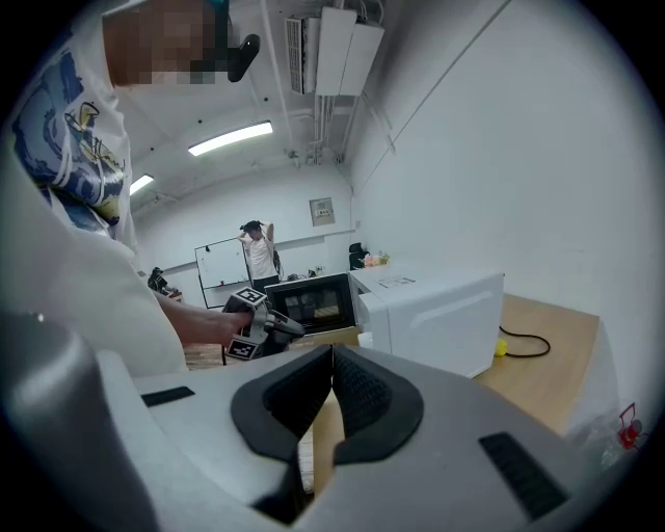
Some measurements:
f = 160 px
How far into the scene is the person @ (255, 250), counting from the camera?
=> 1921 millimeters or so.
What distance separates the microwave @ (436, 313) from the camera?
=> Maybe 218 millimeters.
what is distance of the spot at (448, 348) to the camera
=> Close to 225 millimeters.
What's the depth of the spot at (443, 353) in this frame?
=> Maybe 225 millimeters.
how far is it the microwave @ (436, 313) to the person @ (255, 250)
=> approx 2092 millimeters
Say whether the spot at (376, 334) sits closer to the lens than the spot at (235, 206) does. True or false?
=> true
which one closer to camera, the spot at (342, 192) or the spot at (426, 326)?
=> The spot at (426, 326) is closer to the camera.
